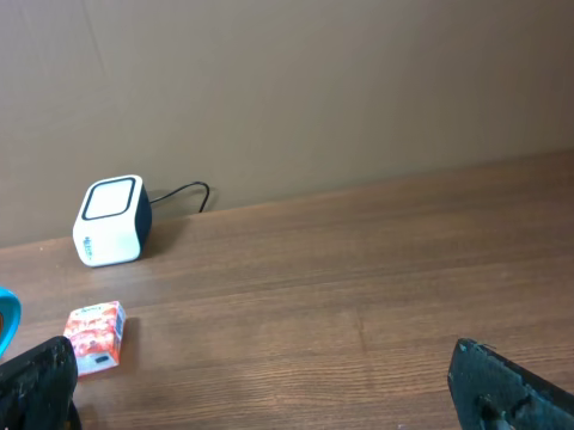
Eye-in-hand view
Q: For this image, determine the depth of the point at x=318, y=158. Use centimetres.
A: 62.6 cm
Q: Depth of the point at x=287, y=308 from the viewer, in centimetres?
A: 39.1 cm
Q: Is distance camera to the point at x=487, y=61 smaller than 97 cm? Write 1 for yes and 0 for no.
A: 1
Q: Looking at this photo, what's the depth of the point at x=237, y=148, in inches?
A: 24.1 in
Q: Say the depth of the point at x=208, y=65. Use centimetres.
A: 55.7 cm
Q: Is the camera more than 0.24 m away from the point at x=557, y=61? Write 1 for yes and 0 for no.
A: 1
